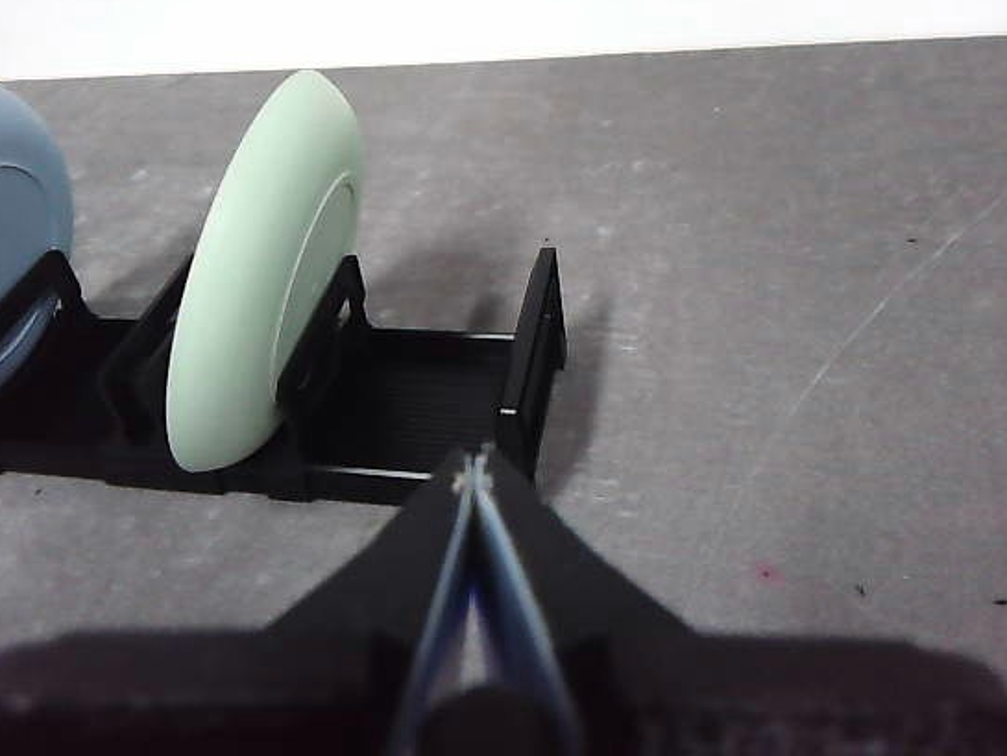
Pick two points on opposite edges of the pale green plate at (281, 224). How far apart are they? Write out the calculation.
Real span ≈ 17.8 cm
Edge pixels: (184, 466), (336, 89)
Span in the image = √((336 - 184)² + (466 - 89)²) = 406 px
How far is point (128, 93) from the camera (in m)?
0.846
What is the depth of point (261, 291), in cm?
32.4
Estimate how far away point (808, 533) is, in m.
0.371
